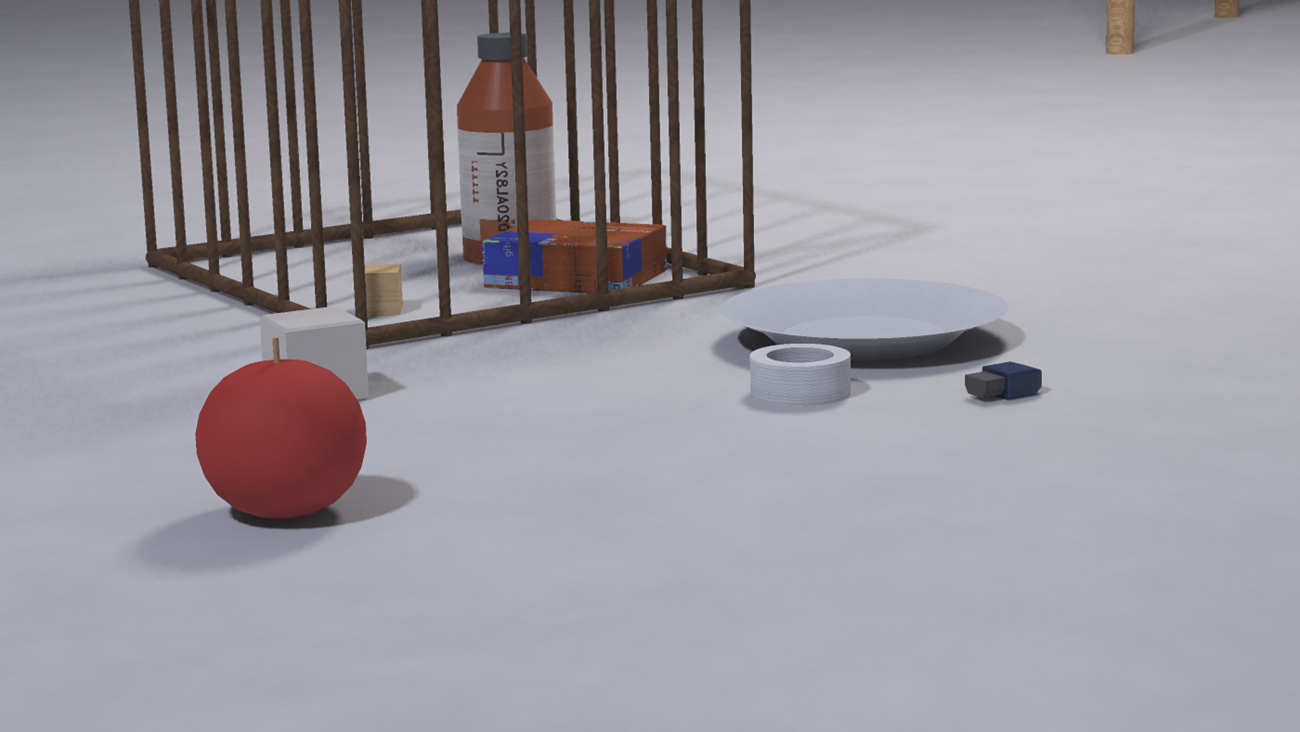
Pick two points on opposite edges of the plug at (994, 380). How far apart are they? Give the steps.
Real size ~ 3.6 cm
Edges: (965, 380), (1041, 380)
Size in the image = 1041 - 965 = 76 px
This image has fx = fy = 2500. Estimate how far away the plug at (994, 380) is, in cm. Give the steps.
Distance from the camera = focal length * real size / size in the image = 2500 * 3.6 / 76 = 118.4 cm
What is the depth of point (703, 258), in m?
1.464
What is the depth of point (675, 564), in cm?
93.6
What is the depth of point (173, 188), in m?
1.483
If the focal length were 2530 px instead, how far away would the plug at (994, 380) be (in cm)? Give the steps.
Distance from the camera = focal length * real size / size in the image = 2530 * 3.6 / 76 = 119.8 cm
